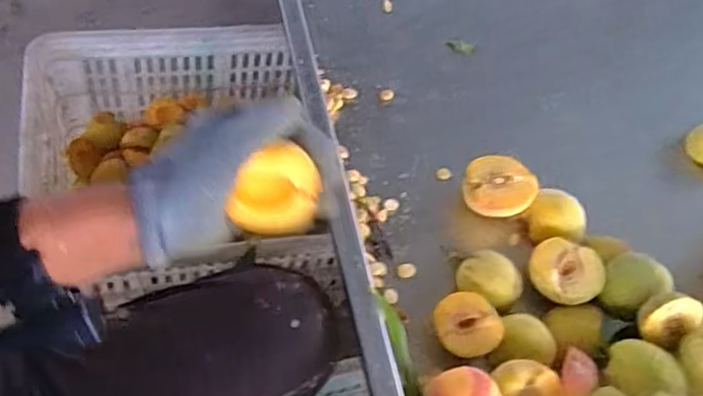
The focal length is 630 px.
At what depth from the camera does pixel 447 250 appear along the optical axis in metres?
0.62

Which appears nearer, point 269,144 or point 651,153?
point 269,144

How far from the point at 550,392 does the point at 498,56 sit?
15.71 inches

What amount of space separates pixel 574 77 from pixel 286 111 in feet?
1.57

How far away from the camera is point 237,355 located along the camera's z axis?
0.48 m

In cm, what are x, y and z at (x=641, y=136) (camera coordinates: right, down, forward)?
(32.3, -7.0, 76.2)

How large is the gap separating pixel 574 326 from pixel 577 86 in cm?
31.3

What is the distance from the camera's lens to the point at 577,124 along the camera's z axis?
747 mm

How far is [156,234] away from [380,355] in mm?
214

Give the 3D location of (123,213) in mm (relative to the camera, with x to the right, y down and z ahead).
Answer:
(-143, 10, 379)

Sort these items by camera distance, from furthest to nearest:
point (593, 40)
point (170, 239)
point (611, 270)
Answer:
point (593, 40) > point (611, 270) > point (170, 239)

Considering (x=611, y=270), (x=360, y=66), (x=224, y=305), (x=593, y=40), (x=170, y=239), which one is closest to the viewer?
(x=170, y=239)

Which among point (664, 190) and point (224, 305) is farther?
point (664, 190)

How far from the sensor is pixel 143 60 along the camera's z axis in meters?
0.88

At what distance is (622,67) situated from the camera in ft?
2.64

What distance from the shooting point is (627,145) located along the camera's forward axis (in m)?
0.75

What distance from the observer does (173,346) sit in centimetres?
46.2

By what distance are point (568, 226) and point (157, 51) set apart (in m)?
0.59

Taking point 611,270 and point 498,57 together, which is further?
point 498,57

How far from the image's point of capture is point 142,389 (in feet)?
1.48

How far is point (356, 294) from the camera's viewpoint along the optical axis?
53.3 cm

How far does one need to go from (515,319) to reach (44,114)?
24.28 inches

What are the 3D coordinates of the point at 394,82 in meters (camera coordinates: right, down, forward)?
(0.044, -0.129, 0.720)
